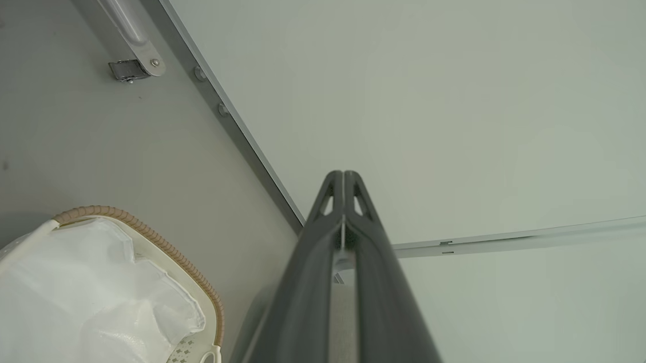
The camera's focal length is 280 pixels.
- true distance point (199, 102) to point (536, 278): 1.092 meters
- point (536, 278) z distance from camera: 0.834 meters
- point (159, 272) depth estimate: 0.403 meters
- range to point (207, 268): 0.617 meters
- point (217, 187) / point (207, 268) distance: 0.184 meters
- farthest of point (199, 102) and point (104, 111): point (199, 102)
- point (217, 187) camera distance: 0.681 meters
